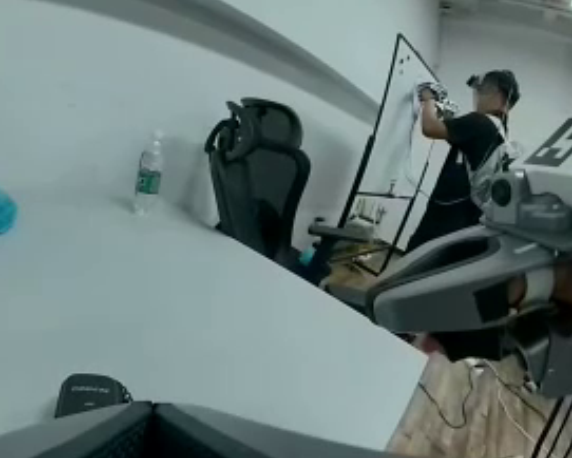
Depth comparison of the spot at (174, 32) and the spot at (207, 172): the farther is the spot at (207, 172).
Between the handset seen at (93, 397) and the spot at (321, 176), the lens is nearest to the handset seen at (93, 397).
In camera coordinates, the spot at (83, 142) has a depth of 89 cm.
The spot at (345, 269) is at a depth of 306 cm.
